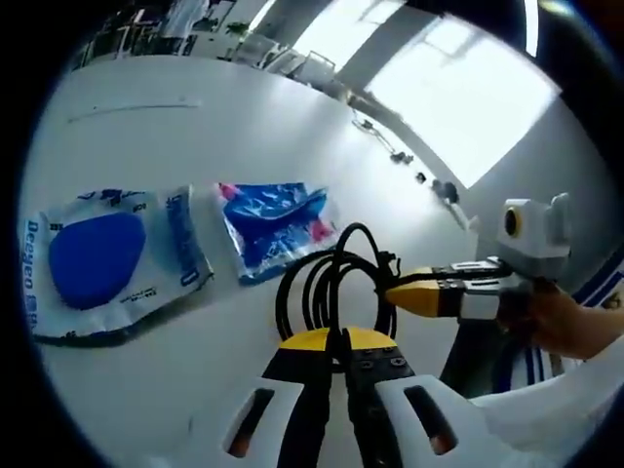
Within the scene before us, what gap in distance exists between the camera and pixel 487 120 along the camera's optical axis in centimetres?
134.6

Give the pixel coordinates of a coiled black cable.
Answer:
(331, 277)

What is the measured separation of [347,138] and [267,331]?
0.59 meters

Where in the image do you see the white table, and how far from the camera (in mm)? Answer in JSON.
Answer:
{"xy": [195, 127], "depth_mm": 229}

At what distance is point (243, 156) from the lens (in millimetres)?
255

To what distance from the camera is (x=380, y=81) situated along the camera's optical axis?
2009mm

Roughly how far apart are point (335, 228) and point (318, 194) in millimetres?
56

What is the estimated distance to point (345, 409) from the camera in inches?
5.42

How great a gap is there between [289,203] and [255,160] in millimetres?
94

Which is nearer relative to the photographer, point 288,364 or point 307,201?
point 288,364

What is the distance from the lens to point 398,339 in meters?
0.22

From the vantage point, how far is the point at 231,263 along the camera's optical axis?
0.538 feet

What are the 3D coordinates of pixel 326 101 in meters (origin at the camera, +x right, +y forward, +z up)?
(-0.029, 0.820, 0.656)

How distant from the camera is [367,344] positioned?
0.08 metres

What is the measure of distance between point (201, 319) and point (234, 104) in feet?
1.38

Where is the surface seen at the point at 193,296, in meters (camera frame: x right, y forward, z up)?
(-0.105, 0.127, -0.043)

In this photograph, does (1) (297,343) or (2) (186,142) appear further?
(2) (186,142)

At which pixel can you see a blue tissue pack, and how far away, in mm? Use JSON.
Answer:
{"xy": [273, 226], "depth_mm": 193}

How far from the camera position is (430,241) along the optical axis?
479mm

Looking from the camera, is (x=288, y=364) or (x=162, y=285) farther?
(x=162, y=285)
